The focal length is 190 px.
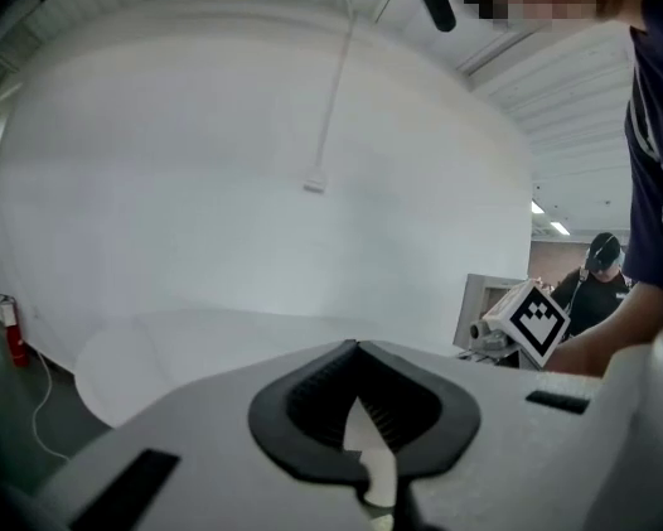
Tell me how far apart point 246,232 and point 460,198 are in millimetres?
1229

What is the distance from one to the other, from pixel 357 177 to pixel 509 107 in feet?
5.318

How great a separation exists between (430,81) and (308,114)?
94.7cm

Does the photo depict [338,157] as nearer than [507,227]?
Yes

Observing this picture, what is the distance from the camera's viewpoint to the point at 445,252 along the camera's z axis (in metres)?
1.006

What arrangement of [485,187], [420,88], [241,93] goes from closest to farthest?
[241,93], [420,88], [485,187]

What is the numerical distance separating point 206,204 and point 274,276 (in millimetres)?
425

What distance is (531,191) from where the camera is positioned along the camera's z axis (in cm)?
119.0

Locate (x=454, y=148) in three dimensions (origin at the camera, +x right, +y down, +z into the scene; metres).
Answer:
(0.782, -0.765, 0.943)

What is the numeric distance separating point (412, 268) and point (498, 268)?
34.58 inches

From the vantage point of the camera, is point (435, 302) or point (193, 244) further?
point (435, 302)

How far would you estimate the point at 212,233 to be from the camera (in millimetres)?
746

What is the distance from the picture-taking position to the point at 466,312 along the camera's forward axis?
1050 millimetres

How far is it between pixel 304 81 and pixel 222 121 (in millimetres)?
455

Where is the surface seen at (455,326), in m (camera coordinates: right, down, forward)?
(0.831, 0.430, 1.105)

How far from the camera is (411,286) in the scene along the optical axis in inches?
38.39

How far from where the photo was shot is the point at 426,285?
39.31 inches

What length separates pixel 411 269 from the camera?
96.3 centimetres

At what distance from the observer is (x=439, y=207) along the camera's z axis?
96.2 centimetres

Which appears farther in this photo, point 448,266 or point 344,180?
point 448,266

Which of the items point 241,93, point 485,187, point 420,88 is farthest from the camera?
point 485,187

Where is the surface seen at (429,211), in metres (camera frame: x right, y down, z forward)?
(0.544, -0.304, 0.950)

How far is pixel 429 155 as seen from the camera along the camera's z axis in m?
0.911
